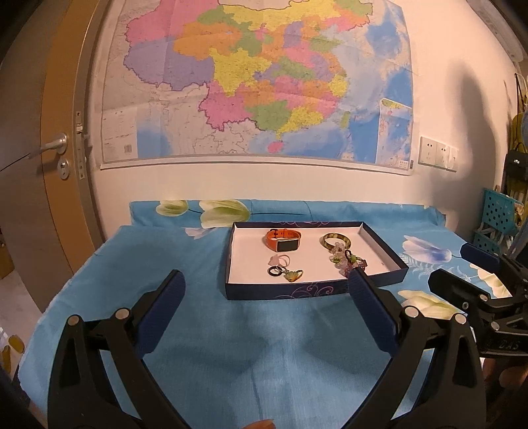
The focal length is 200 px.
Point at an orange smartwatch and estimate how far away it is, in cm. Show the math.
Position in the image: (279, 240)
Edges: (265, 241), (300, 240)
Apparent size = sqrt((300 - 265)^2 + (241 - 240)^2) = 35 px
Physical size ≈ 6.4 cm
Distance from the camera = focal length * physical size / apparent size = 200 * 6.4 / 35 = 36.6 cm
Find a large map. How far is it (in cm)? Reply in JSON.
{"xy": [270, 78], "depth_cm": 39.4}
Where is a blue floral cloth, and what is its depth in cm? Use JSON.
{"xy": [299, 364], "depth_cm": 17.1}
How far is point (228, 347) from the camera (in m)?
0.187
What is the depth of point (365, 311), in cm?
8.2
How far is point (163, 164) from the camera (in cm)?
45.8
